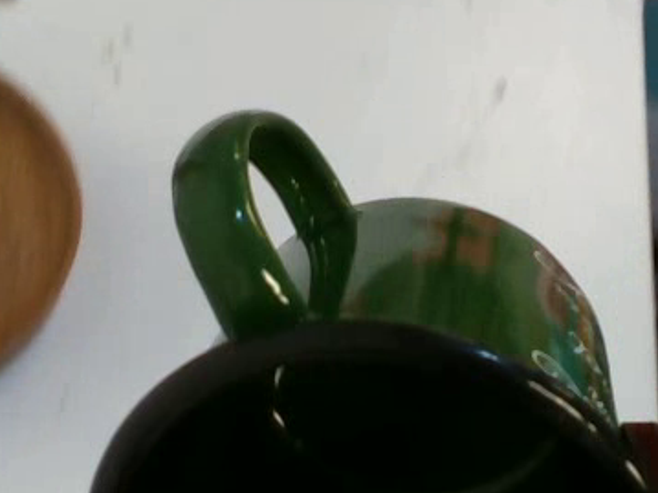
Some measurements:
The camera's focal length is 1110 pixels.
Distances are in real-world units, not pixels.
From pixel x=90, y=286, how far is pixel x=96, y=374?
3.6 centimeters

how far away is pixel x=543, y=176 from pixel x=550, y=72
5.9 centimeters

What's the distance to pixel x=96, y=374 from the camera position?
41.6 centimeters

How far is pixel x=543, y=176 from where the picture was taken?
49.0 centimeters

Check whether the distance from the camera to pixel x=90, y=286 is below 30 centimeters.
no

